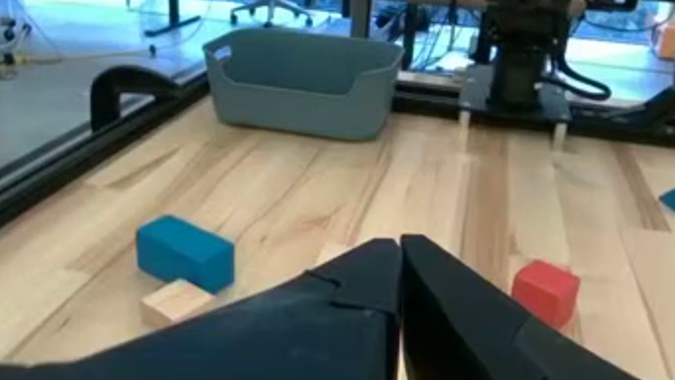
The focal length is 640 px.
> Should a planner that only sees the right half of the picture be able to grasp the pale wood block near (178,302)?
no
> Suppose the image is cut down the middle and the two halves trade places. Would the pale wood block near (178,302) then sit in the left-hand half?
no
